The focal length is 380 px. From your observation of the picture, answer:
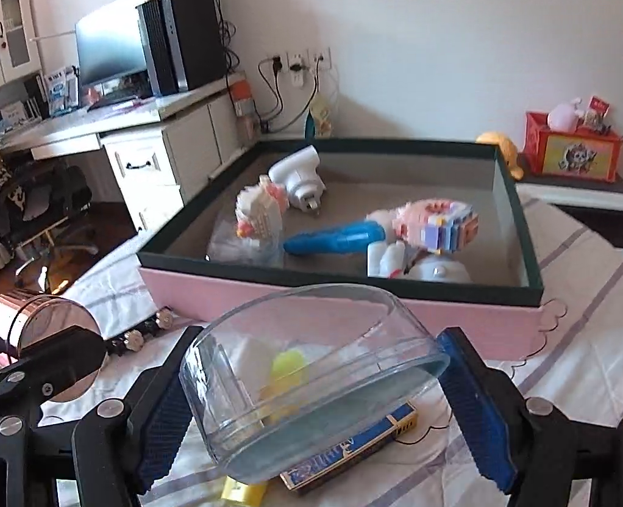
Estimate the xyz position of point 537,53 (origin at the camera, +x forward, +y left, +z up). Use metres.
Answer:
(1.004, -0.793, 0.694)

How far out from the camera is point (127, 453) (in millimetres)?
63

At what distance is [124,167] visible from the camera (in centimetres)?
116.6

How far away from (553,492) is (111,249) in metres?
2.080

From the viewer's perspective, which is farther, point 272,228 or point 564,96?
point 564,96

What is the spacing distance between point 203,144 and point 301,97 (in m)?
0.431

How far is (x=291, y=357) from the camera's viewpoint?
0.281ft

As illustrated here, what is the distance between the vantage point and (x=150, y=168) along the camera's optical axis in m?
1.127

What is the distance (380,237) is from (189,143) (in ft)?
3.513

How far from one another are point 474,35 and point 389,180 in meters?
1.042

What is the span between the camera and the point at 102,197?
7.177 feet

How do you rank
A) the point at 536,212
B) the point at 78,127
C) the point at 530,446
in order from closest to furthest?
the point at 530,446 < the point at 536,212 < the point at 78,127

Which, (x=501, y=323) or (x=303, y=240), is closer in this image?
(x=501, y=323)

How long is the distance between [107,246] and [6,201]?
0.657 metres

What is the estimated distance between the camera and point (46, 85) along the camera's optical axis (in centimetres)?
172.9

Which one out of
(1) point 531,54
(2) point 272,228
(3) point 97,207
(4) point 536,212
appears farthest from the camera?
(3) point 97,207

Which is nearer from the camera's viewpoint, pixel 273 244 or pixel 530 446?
pixel 530 446

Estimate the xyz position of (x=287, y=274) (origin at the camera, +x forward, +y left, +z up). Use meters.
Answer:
(0.226, 0.014, -0.012)

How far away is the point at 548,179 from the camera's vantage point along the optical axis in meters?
1.024

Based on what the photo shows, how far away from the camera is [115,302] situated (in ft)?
1.007

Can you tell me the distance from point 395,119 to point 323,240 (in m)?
1.200

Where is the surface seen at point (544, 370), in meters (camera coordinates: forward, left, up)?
(0.195, -0.144, -0.075)

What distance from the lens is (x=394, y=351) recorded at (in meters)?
0.086
